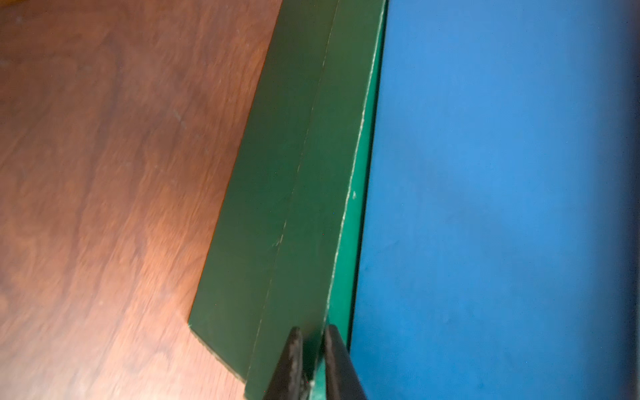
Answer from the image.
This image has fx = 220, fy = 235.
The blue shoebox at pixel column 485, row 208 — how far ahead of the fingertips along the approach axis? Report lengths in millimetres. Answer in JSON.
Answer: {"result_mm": 18}
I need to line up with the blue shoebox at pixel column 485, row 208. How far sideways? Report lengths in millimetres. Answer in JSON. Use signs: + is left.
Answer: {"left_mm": -69}
